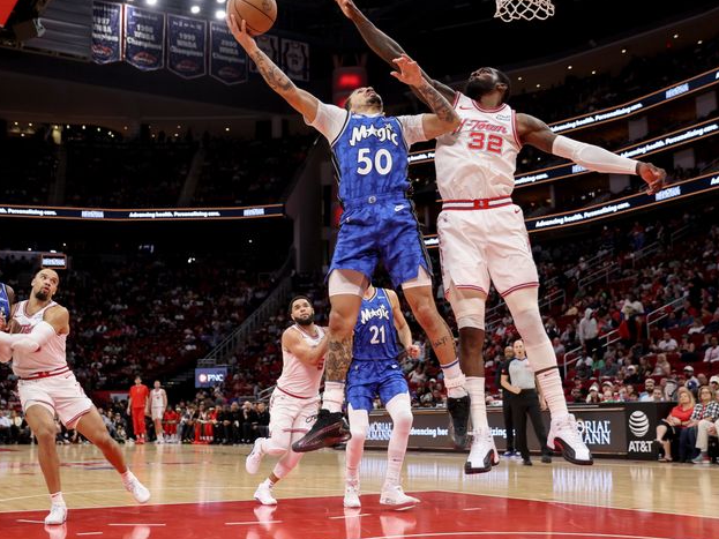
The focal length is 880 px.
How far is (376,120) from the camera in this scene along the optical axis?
5.81 meters

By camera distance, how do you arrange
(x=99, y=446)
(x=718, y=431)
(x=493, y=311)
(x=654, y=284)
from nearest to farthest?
(x=99, y=446) → (x=718, y=431) → (x=654, y=284) → (x=493, y=311)

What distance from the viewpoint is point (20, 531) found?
20.1 feet

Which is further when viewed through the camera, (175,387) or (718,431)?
(175,387)

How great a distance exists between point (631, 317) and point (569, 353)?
1.75 metres

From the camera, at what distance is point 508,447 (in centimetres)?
1498

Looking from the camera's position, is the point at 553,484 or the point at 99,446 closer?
the point at 99,446

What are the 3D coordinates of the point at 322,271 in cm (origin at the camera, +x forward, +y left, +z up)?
(3800, 161, -10)

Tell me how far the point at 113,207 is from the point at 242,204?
5667 mm

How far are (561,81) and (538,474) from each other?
90.5 ft

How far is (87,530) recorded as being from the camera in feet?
20.3

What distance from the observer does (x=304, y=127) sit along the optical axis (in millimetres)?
43276

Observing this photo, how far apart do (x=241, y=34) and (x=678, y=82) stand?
26.0 m

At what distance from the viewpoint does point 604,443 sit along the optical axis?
14944 millimetres

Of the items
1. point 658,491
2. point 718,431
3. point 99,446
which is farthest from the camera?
point 718,431

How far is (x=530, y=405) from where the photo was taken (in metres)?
13.4

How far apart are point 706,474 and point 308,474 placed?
5189mm

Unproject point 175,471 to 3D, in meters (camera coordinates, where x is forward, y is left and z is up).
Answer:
(12.61, 2.66, -2.92)

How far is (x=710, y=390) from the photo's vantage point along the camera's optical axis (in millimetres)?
13672

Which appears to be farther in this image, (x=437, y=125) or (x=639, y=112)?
(x=639, y=112)

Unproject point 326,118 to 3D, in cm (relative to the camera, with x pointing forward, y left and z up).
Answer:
(577, 22, 100)

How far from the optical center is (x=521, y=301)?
17.9 ft

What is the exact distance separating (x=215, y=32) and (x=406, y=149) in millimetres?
26637
